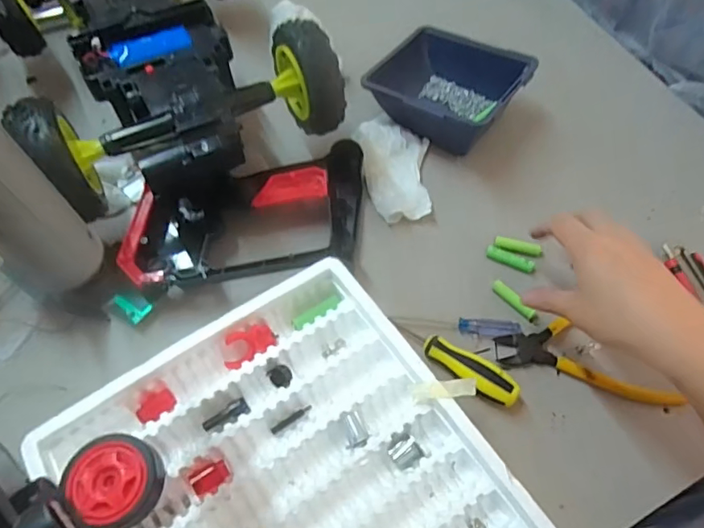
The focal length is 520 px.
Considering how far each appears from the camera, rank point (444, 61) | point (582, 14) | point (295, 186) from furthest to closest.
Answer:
1. point (582, 14)
2. point (444, 61)
3. point (295, 186)

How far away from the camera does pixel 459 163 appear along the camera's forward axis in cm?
53.4

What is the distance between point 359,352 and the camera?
0.401 meters

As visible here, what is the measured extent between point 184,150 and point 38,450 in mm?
230

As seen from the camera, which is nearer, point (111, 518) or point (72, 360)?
point (111, 518)

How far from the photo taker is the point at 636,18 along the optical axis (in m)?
0.615

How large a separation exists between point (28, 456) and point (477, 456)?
11.62 inches

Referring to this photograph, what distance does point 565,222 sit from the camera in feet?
1.252

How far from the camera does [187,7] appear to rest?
51.4 cm

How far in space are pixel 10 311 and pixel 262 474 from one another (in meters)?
0.262

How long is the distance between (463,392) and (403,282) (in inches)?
4.88

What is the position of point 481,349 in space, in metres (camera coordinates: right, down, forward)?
(0.106, 0.070, 0.423)

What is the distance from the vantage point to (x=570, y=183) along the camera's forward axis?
52.3 centimetres

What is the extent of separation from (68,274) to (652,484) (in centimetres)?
40.7

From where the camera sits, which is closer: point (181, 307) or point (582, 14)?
point (181, 307)

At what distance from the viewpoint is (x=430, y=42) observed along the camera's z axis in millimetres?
559

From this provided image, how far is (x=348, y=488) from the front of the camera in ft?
1.201

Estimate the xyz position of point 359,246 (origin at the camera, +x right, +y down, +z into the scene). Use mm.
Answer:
(7, -16, 481)

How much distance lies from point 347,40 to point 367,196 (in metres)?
0.391

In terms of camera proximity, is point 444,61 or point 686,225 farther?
point 444,61

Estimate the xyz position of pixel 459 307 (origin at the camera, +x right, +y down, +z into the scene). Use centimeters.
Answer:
(9.2, 3.7, 44.3)

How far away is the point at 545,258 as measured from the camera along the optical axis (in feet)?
1.527

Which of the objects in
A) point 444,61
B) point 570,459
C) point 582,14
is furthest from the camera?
point 582,14
